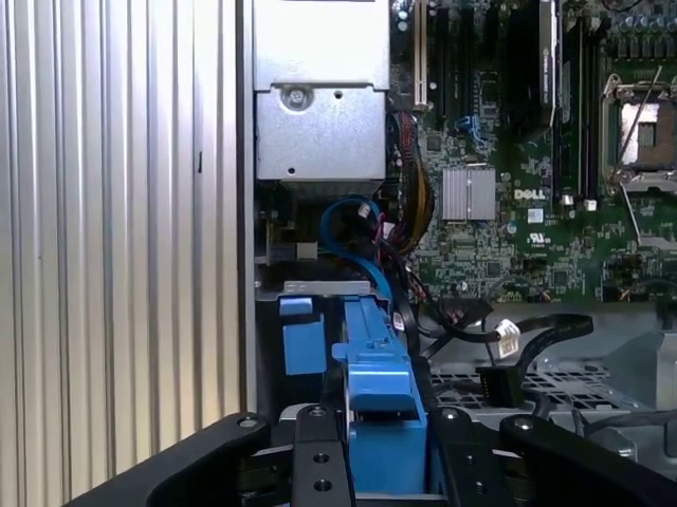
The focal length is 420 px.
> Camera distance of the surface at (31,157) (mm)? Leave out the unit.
359
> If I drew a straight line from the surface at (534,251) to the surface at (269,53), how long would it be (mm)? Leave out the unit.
268
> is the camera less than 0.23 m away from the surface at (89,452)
No
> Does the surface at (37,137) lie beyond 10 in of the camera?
Yes
